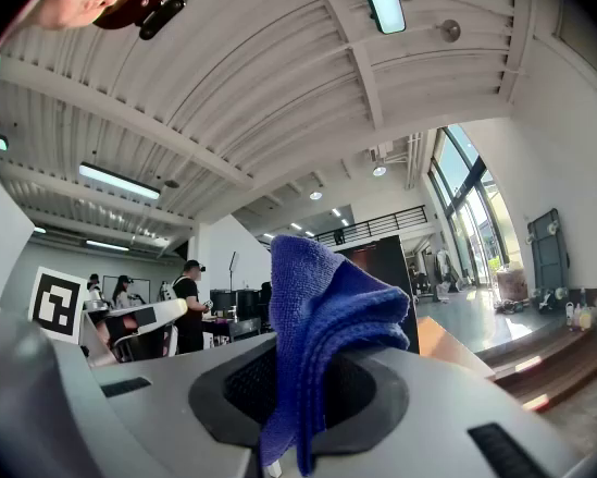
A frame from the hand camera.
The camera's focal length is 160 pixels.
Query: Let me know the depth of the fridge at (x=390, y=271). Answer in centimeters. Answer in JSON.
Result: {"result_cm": 45.8}
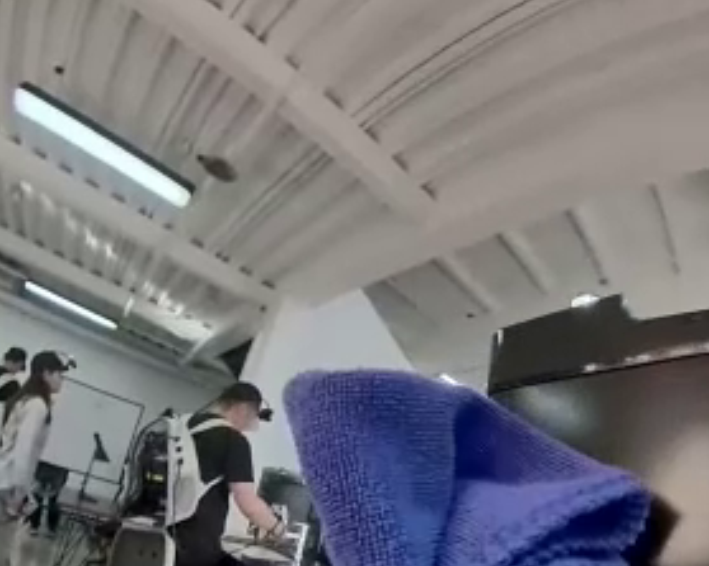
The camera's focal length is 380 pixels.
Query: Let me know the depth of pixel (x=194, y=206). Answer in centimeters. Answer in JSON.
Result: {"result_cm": 293.5}
